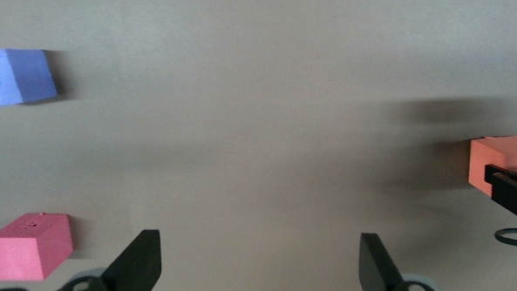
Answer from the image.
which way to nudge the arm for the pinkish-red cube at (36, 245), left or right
Left
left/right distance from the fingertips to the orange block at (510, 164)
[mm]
Right 262 millimeters
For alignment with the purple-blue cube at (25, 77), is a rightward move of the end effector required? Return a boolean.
False
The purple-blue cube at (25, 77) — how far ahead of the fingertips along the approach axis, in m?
0.222 meters
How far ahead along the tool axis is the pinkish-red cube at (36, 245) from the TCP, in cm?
23.3 centimeters
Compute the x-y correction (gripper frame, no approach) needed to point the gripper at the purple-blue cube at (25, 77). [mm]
Left 279 millimeters, then up 95 millimeters
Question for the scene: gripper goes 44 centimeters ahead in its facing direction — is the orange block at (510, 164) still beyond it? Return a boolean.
False
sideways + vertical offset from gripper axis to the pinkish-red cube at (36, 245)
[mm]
Left 288 millimeters, then down 106 millimeters
